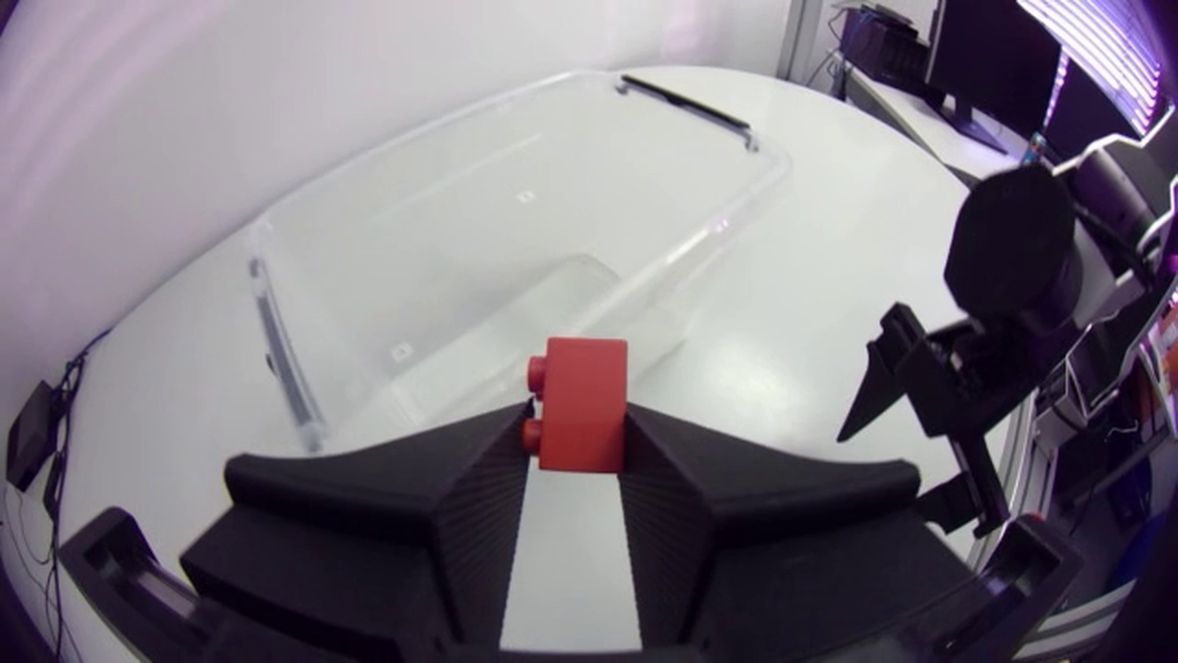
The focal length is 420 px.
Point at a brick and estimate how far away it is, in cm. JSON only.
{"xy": [588, 383], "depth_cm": 10.1}
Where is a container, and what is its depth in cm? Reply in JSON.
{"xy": [516, 194], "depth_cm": 31.3}
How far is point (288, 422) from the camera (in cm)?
29.2
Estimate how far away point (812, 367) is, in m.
0.322
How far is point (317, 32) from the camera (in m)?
0.398
